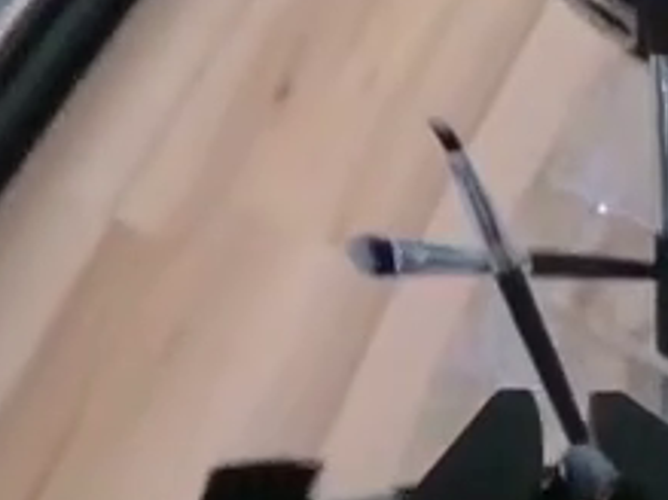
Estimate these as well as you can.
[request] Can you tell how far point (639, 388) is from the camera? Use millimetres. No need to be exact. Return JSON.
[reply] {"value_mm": 281}
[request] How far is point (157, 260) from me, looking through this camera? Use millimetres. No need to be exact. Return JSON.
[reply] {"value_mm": 320}
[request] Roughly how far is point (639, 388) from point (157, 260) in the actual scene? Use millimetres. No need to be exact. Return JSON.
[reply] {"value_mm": 153}
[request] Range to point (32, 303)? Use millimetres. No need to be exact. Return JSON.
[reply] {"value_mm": 319}
